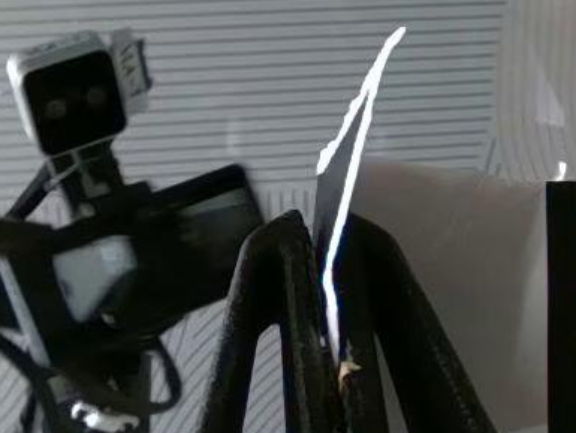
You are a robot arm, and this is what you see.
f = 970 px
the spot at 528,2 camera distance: 0.916 m
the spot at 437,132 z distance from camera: 0.927 m
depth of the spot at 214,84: 0.877 m
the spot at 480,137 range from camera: 0.936 m
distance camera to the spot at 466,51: 0.914 m
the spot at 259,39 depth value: 0.876 m
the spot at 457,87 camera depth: 0.921 m
